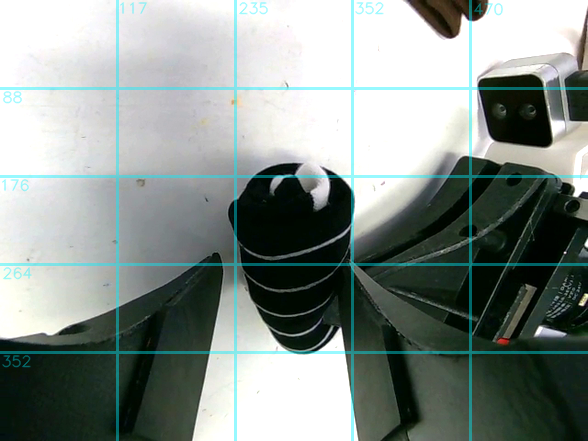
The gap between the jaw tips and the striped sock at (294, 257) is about 29 millimetres.
